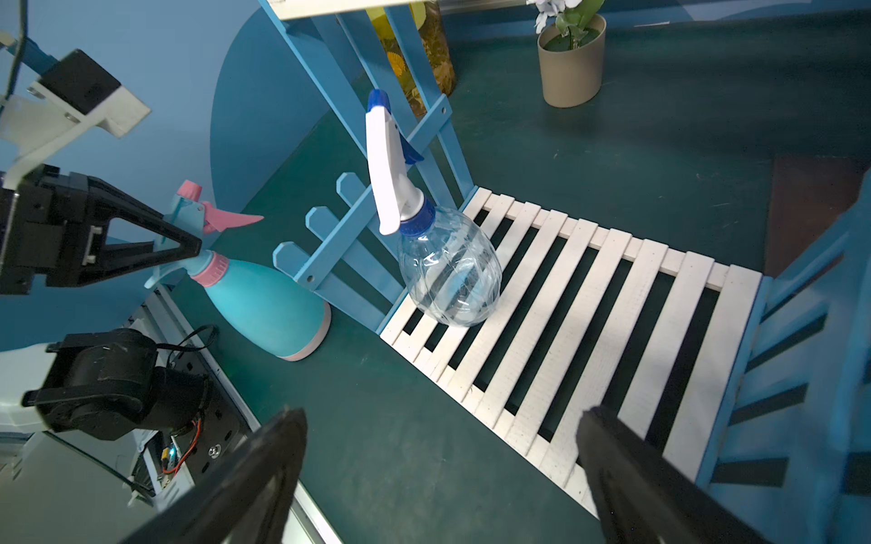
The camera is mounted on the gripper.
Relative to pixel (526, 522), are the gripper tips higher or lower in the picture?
higher
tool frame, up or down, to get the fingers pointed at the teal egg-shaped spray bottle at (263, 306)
down
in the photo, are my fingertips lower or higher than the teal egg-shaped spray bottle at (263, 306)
lower
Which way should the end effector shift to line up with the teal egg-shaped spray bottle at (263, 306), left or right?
left
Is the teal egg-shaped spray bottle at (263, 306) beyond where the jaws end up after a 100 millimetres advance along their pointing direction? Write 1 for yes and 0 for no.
1
